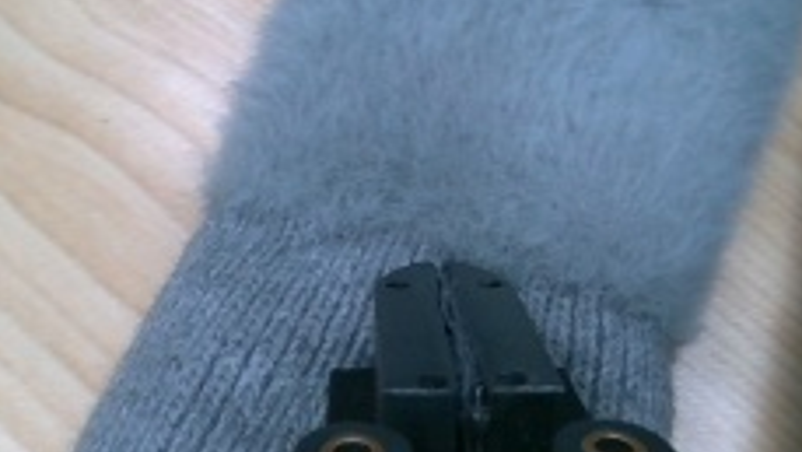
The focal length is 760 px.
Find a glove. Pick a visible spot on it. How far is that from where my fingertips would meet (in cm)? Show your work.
Where the fingertips would meet: at (433, 317), depth ≈ 11.2 cm
Glove: at (513, 92), depth ≈ 14.9 cm
Forward = object depth - fingertip depth = 14.9 - 11.2 = 3.7 cm
Right of the fingertips ≈ 1.8 cm
Down from the fingertips ≈ -4.2 cm
Total distance = √(forward² + right² + down²) = √(3.7² + 1.8² + (-4.2)²) = 5.9 cm
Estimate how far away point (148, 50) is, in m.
0.166
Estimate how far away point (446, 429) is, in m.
0.077
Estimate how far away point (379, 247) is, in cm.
13.0
